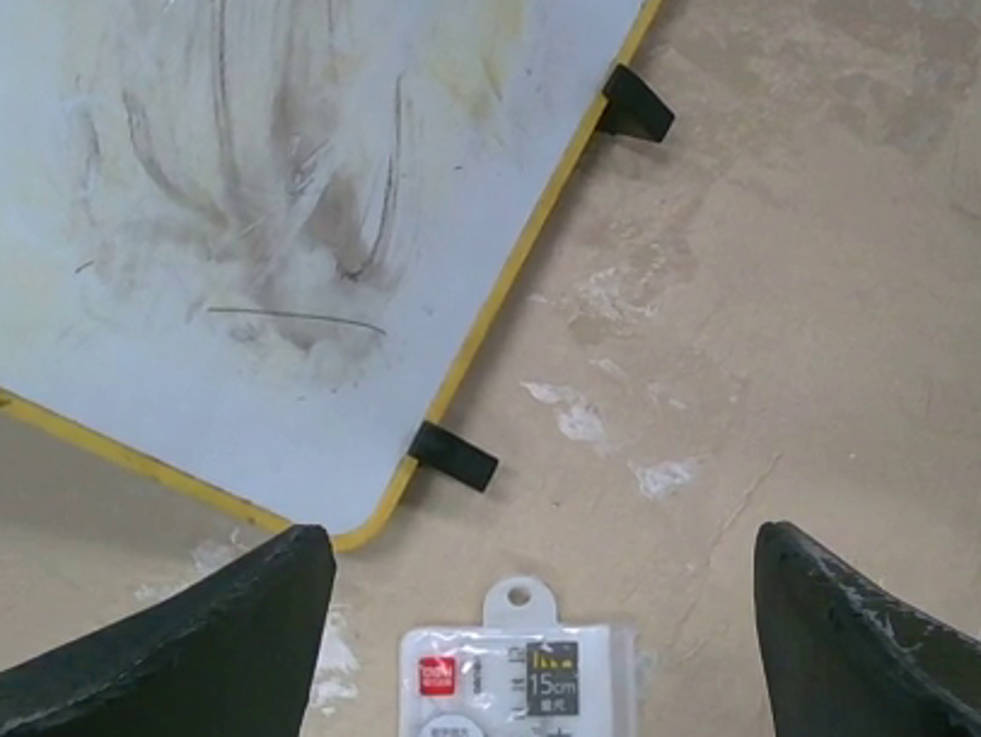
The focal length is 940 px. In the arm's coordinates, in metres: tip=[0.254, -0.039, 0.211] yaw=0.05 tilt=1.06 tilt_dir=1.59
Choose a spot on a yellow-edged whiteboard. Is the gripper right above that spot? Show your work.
Yellow-edged whiteboard: at (266, 114)
Where the gripper would land: (535, 576)
Gap right in the image ~ -0.082 m
Gap up in the image ~ 0.133 m
Image right, in the arm's axes = (cos(yaw), sin(yaw)) = (cos(0.05), sin(0.05)) = (0.999, 0.050)
Image up, in the arm's axes = (-sin(yaw), cos(yaw)) = (-0.050, 0.999)
Move = gap right * image right + gap up * image up = -0.082 * (0.999, 0.050) + 0.133 * (-0.050, 0.999) = (-0.089, 0.129) m
Target = tip + move = (0.254, -0.039) + (-0.089, 0.129) = (0.165, 0.090) m
Distance to move = sqrt((-0.089)**2 + 0.129**2) = 0.157 m
Lined up (within 0.02 m)? 0.157 >= 0.02, so no
